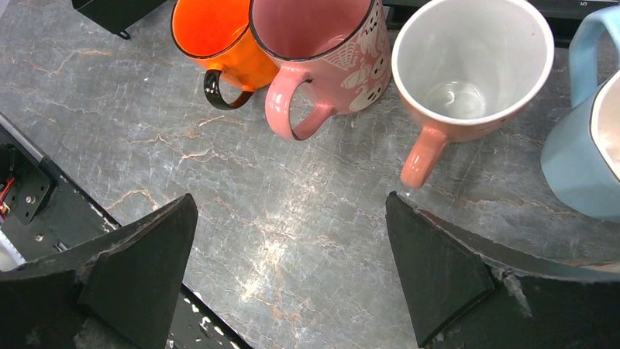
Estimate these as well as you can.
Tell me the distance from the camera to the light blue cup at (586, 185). Close to 172 mm.
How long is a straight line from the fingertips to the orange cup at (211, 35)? Approximately 243 mm.
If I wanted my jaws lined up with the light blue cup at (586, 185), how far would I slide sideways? 154 mm right or so.
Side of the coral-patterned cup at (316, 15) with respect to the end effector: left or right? Going by the photo, right.
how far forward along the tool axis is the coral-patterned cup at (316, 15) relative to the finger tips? Looks like 186 mm.
